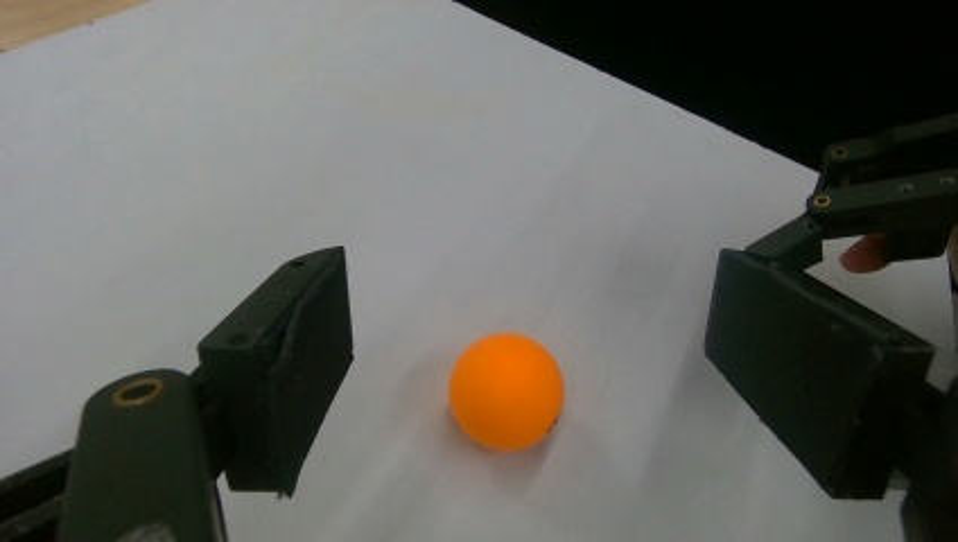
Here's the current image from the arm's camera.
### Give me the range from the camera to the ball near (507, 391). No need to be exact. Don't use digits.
one hundred fifty-six millimetres

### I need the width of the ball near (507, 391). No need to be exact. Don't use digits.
thirty-nine millimetres

